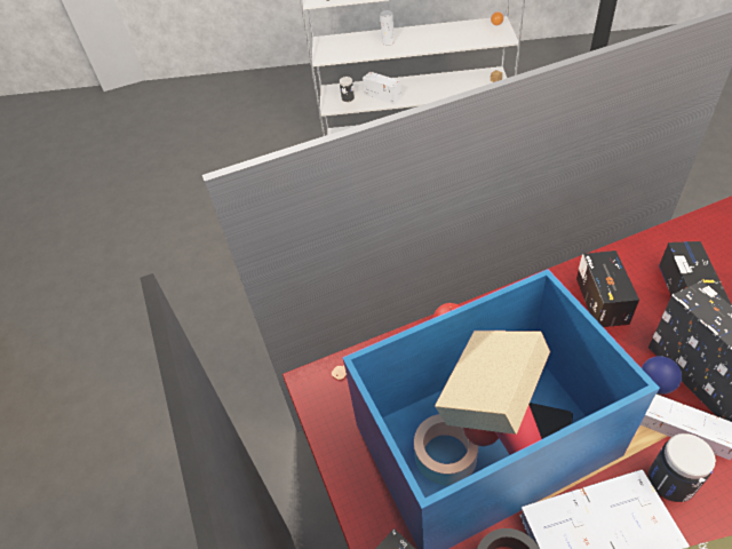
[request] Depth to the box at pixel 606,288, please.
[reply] About 114.8 centimeters
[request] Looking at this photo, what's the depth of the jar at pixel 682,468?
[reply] About 88.3 centimeters
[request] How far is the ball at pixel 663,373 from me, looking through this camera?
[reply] About 103.5 centimeters
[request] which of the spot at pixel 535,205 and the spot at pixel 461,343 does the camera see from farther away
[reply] The spot at pixel 535,205
